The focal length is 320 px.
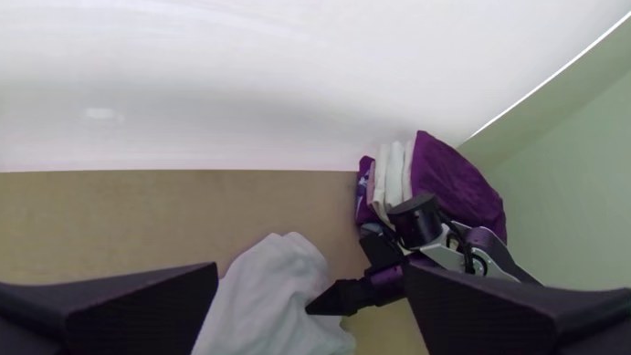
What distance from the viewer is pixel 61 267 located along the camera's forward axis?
0.29 m

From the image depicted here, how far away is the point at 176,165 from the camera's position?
0.47m

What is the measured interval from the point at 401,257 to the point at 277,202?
239 mm

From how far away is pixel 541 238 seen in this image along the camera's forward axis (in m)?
1.44

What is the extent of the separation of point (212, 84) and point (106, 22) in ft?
0.63

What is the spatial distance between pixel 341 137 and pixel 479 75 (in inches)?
14.42

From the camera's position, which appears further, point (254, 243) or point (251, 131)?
point (251, 131)

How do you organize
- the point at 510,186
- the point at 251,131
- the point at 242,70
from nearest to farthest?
1. the point at 242,70
2. the point at 251,131
3. the point at 510,186

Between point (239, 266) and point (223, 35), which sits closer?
point (223, 35)

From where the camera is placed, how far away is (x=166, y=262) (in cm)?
38.0

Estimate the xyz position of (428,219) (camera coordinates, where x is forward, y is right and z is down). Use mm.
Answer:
(383, 145, 53)

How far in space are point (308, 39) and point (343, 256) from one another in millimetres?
380

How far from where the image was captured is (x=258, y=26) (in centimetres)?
37.3

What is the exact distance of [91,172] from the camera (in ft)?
1.22

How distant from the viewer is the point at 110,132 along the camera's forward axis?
0.41 metres

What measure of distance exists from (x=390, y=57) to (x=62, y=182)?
557 mm

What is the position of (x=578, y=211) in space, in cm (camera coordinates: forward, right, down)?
(127.8, 145.0, 16.3)

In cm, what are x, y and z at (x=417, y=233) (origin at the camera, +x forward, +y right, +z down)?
(38.4, 13.1, 7.0)

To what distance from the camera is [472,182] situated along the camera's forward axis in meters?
0.62

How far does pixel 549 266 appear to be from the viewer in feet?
4.46

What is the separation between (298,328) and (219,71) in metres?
0.39

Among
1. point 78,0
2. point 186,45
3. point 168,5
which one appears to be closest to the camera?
point 78,0

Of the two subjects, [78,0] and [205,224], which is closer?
[78,0]
